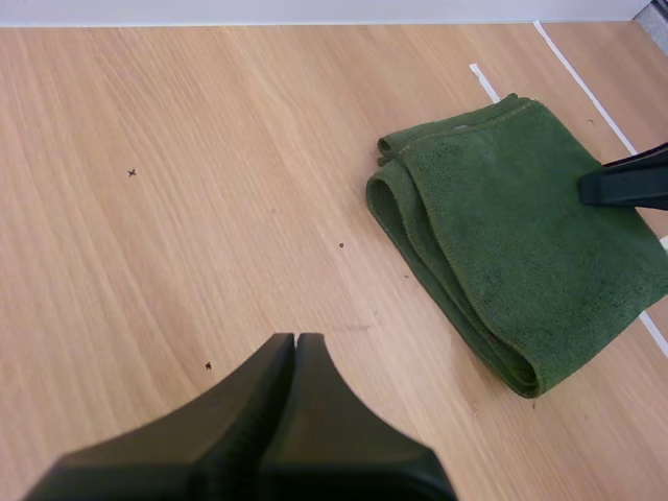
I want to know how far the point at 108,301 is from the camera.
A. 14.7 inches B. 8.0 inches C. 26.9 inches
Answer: B.
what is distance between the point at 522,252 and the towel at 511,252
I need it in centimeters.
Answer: 0.9 centimeters
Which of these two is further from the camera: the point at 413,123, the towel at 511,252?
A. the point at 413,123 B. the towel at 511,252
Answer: A.
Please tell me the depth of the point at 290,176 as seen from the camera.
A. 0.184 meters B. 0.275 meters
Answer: B.
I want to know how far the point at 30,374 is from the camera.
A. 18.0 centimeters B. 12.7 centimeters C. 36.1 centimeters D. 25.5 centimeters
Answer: A.
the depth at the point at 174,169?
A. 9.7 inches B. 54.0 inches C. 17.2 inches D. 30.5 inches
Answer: A.
